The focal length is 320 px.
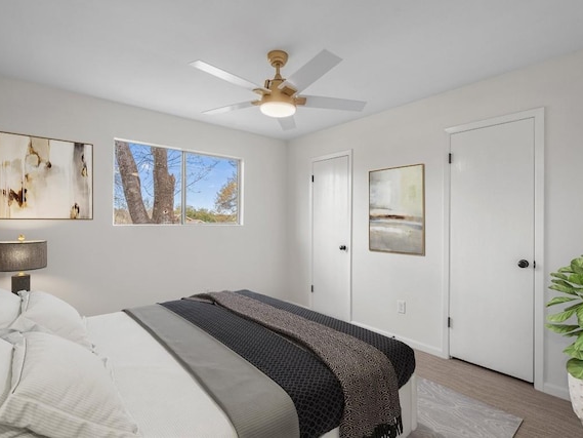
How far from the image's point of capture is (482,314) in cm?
286

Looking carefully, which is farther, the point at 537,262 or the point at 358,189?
the point at 358,189

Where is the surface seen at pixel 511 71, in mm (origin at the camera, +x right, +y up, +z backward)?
(1853, 1240, -2648)

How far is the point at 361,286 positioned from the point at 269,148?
240cm

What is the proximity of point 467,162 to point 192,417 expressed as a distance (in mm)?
2965

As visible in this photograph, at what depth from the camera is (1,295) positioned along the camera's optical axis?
181cm

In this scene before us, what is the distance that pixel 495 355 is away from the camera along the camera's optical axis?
2766 millimetres

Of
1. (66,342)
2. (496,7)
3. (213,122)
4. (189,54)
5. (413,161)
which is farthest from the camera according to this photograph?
(213,122)

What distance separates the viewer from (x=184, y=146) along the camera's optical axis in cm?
398

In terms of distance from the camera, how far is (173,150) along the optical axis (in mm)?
3992

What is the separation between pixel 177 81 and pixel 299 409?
278 cm

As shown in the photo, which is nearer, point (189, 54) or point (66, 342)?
point (66, 342)

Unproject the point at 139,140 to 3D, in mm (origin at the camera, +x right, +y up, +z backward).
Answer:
(-1707, 890, -3648)

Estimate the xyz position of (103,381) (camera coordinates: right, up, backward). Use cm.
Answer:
(-69, -59, -119)

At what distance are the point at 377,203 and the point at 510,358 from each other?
75.2 inches

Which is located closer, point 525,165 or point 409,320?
point 525,165

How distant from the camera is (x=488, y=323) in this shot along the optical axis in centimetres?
282

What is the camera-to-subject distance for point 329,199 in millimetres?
4322

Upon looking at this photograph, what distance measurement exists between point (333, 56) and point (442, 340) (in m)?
2.80

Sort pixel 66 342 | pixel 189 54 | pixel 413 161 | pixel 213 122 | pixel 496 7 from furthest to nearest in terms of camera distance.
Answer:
pixel 213 122 → pixel 413 161 → pixel 189 54 → pixel 496 7 → pixel 66 342

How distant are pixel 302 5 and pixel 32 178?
113 inches

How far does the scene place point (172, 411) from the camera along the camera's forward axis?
4.00 feet

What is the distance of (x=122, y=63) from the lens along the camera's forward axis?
260 cm
